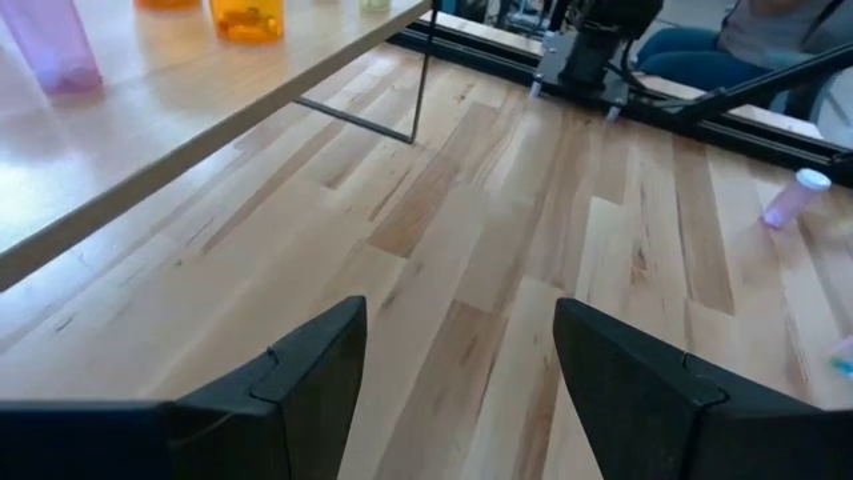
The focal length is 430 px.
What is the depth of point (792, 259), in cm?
42.6
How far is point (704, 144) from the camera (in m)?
0.571
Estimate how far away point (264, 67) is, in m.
0.227
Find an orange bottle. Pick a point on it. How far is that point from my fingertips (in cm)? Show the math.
Where the fingertips would meet: pixel (470, 319), depth ~ 11.0 cm
Orange bottle: pixel (247, 19), depth ~ 23.9 cm
Ahead = object depth - fingertip depth = 23.9 - 11.0 = 12.9 cm
Right of the fingertips ~ -11.2 cm
Down from the fingertips ~ -14.5 cm
Total distance = sqrt(ahead**2 + right**2 + down**2) = sqrt(12.9**2 + (-11.2)**2 + (-14.5)**2) = 22.4 cm
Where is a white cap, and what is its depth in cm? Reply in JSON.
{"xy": [813, 179], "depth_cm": 41.5}
